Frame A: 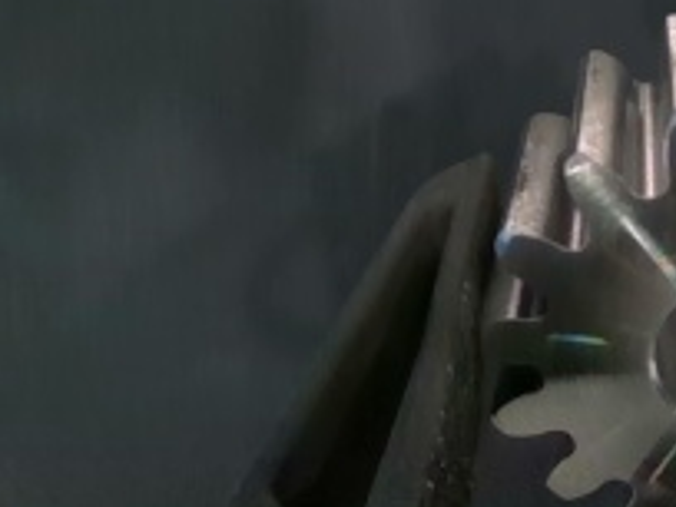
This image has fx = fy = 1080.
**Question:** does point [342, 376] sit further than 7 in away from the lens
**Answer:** no

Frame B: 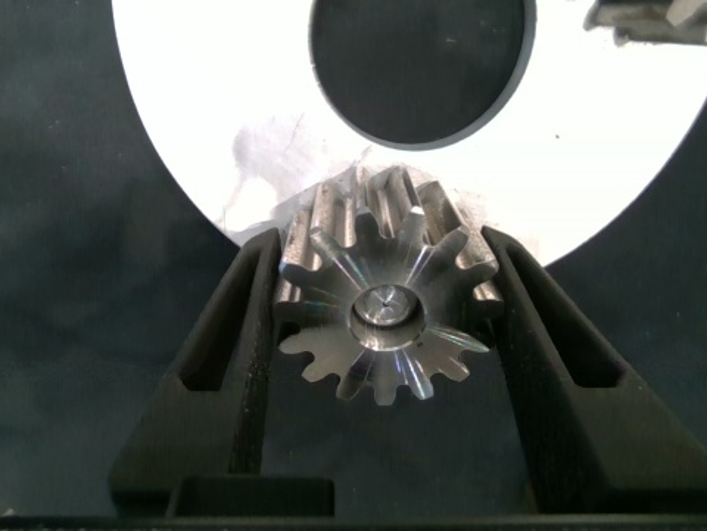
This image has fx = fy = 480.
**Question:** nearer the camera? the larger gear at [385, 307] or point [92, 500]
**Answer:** the larger gear at [385, 307]

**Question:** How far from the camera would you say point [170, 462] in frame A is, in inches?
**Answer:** 9.0 in

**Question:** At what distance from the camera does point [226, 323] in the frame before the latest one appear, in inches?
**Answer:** 8.3 in

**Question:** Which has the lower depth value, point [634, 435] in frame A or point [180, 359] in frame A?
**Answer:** point [634, 435] in frame A

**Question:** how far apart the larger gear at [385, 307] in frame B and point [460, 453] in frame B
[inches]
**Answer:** 3.7 in

